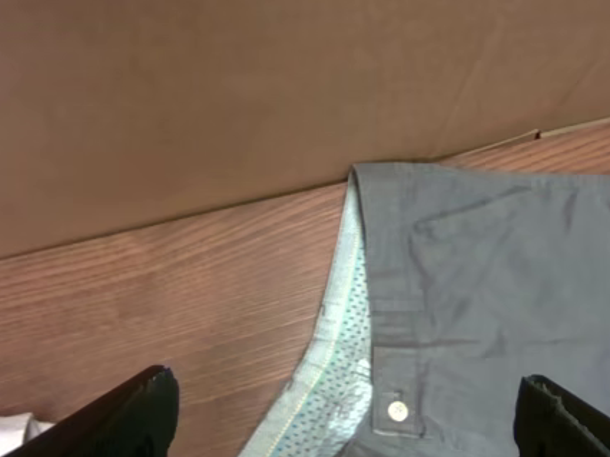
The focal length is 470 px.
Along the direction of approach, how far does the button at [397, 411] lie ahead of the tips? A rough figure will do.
The button at [397, 411]: 21 centimetres.
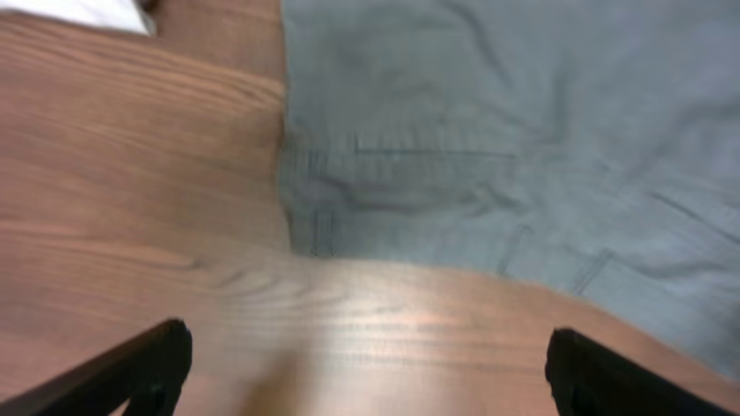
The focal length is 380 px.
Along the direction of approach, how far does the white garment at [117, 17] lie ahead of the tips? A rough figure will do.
The white garment at [117, 17]: 20 centimetres.
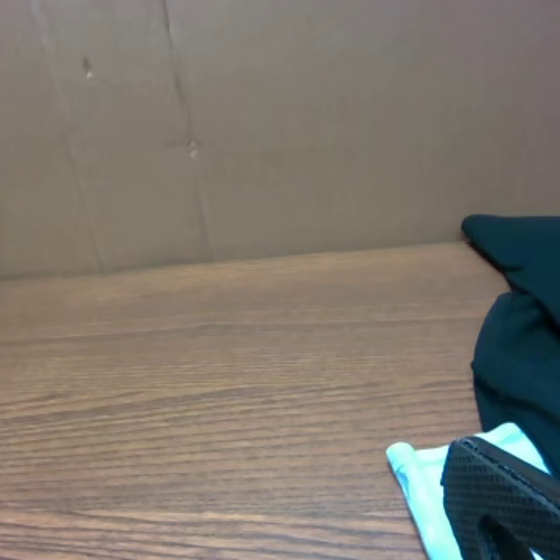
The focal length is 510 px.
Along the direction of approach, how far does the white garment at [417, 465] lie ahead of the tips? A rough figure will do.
The white garment at [417, 465]: 16 centimetres.
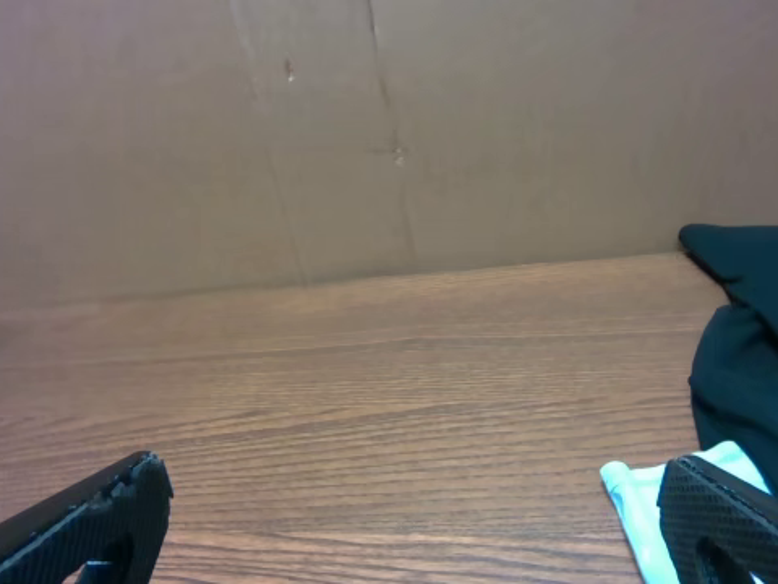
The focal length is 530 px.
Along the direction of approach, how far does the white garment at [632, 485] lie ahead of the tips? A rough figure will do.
The white garment at [632, 485]: 16 centimetres.
